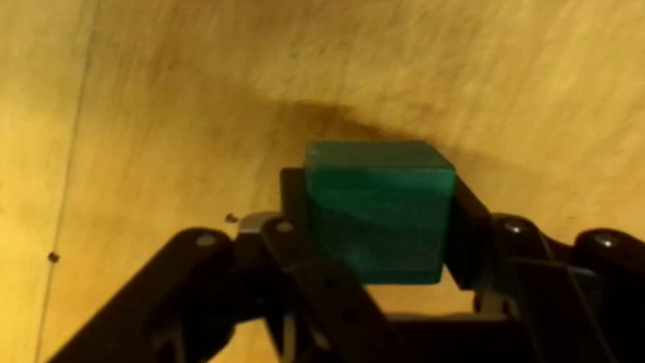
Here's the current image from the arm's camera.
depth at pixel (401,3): 20.2 centimeters.
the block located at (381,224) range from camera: 15.3 centimeters.
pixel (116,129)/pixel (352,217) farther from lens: Pixel (116,129).
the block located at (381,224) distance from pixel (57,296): 16.8 centimeters.
